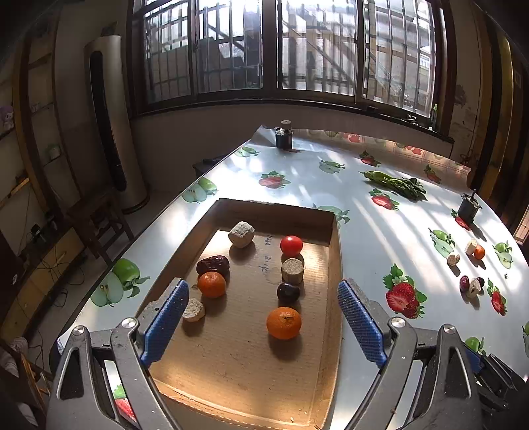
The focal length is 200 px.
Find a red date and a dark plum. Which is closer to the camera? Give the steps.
Red date: pixel (213, 265), depth ≈ 25.1 cm
Dark plum: pixel (288, 292), depth ≈ 22.2 cm
Compare the depths: 22.2 < 25.1
Closer to the camera: dark plum
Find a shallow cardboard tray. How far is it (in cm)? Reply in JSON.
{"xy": [274, 212], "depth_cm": 33.7}
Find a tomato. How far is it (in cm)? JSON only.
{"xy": [291, 245], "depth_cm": 27.6}
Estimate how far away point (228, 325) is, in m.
0.207
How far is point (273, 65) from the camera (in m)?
1.127
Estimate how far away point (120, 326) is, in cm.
6.3
